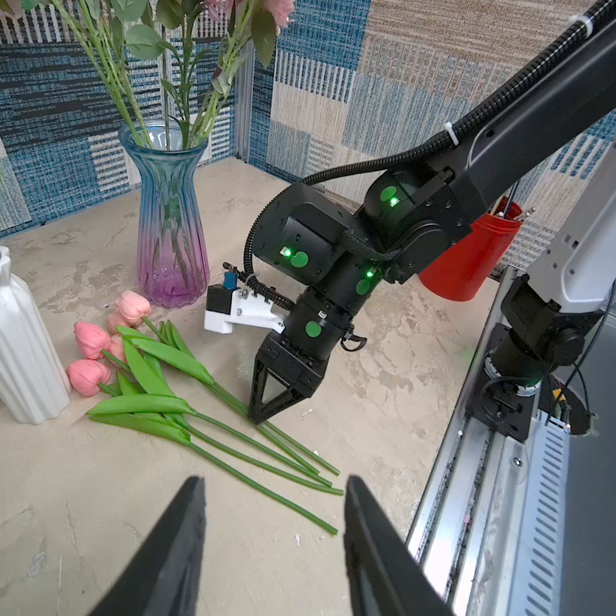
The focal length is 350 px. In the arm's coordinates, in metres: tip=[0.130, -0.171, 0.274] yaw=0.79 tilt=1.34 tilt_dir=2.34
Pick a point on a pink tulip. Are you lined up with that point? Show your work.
Pink tulip: at (90, 373)
Going straight down, the gripper lands: below the picture
Offset right in the picture ≈ -0.184 m
Offset up in the picture ≈ 0.200 m
Picture right, in the arm's axes = (cos(yaw), sin(yaw)) = (cos(0.79), sin(0.79)) = (0.704, 0.710)
Picture up, in the arm's axes = (-sin(yaw), cos(yaw)) = (-0.710, 0.704)
Move = offset right × picture right + offset up × picture up = -0.184 × (0.704, 0.710) + 0.200 × (-0.710, 0.704) = (-0.272, 0.010) m
New position = tip + move = (0.130, -0.171) + (-0.272, 0.010) = (-0.142, -0.161) m
Length of the move = √((-0.272)² + 0.010²) = 0.272 m
Lined up (within 0.02 m)? 0.272 ≥ 0.02, so no
